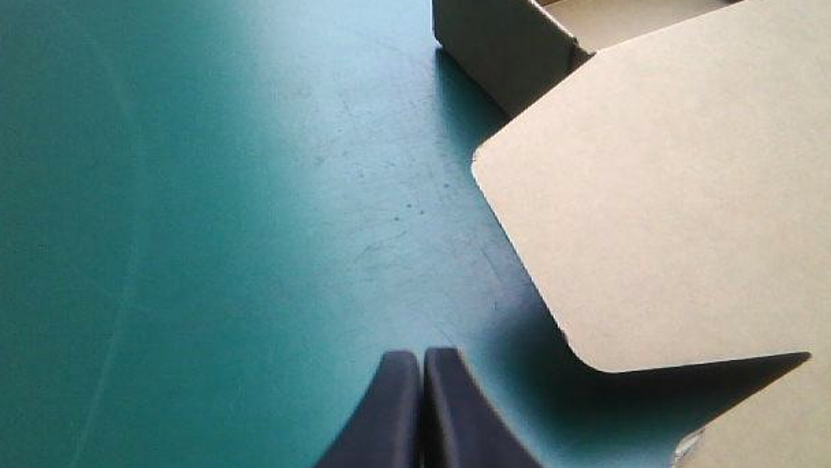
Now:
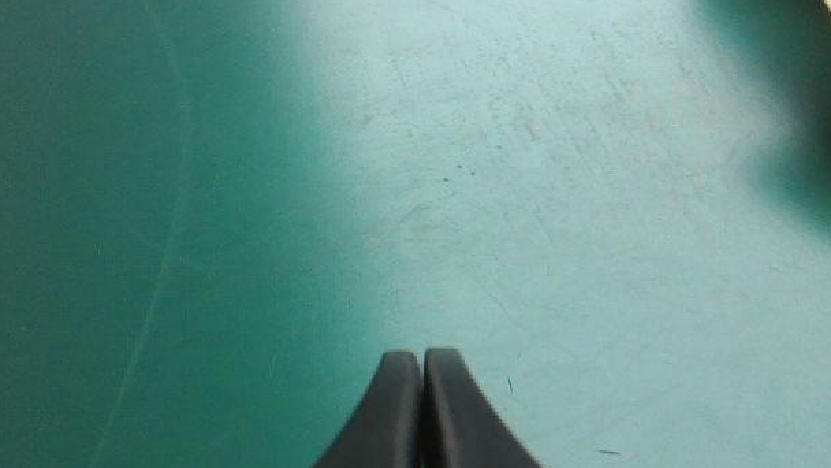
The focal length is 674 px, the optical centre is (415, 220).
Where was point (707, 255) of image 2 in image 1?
hidden
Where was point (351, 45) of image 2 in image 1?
[302, 88]
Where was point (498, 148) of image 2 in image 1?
[445, 186]
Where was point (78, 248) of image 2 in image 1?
[34, 301]
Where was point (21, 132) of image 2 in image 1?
out of view
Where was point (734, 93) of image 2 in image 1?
hidden
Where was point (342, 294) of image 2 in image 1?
[298, 337]
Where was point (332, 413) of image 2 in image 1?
[290, 455]
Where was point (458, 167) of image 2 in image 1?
[408, 206]
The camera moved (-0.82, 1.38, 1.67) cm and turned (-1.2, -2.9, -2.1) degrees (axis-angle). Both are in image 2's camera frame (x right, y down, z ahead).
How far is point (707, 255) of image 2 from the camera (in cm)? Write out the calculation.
In image 1: hidden, so can't triangulate
Depth by eye ~ 35.1 cm
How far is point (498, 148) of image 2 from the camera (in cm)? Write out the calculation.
In image 1: (445, 186)
Lens distortion: small
With the camera's turn undone = (445, 186) rotated by (1.2, 2.9, 2.1) degrees = (481, 173)
Parallax in y = 173 - 148 = 25 px
Pixels from centre = 173 - 220 = -47 px
Depth = (focal length * move down - pixels from centre * move ahead) / parallax = (674 * 1.38 - (-47) * 1.67) / 25 = (930.12 - (-78.49)) / 25 = 1008.61 / 25 = 40.3 cm
